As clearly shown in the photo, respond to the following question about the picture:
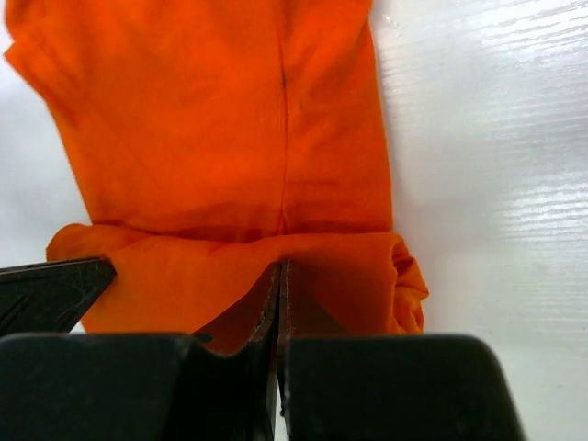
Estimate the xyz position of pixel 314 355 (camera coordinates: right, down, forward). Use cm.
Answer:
(0.2, 1.2, 3.3)

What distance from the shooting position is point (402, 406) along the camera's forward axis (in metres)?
0.030

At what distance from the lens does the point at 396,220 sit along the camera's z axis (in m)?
0.170

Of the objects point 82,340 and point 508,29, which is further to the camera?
point 508,29

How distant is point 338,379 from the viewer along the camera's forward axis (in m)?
0.031

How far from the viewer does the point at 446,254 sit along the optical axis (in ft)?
0.549

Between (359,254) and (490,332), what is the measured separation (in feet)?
0.267

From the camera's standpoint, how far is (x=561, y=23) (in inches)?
4.92

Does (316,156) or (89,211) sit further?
(89,211)

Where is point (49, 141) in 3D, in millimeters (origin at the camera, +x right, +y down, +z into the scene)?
(-159, -52, 232)

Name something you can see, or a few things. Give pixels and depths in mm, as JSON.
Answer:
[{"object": "roll", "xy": [230, 275], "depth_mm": 171}]

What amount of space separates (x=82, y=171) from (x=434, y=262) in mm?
214

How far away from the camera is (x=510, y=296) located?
164mm

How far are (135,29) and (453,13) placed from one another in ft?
0.480

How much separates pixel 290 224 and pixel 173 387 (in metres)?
0.149

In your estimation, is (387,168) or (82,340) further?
(387,168)

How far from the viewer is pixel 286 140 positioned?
16.8 centimetres

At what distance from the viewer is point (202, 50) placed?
0.554 ft
